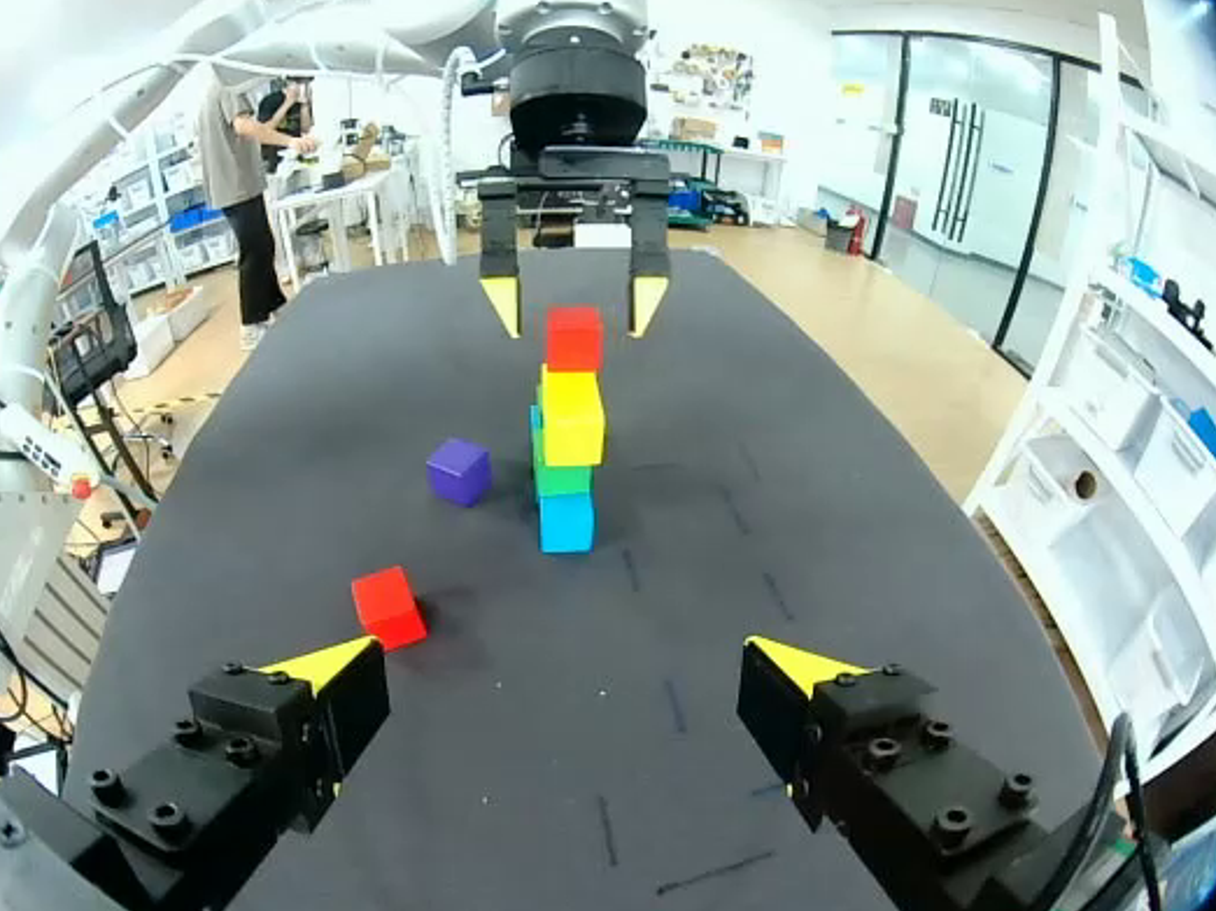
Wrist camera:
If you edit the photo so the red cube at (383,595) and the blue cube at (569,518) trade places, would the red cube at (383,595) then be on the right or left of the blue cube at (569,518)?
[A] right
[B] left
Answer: [A]
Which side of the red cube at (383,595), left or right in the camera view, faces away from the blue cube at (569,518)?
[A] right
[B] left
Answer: [B]
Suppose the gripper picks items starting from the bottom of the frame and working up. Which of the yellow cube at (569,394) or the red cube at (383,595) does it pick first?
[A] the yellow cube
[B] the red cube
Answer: [B]
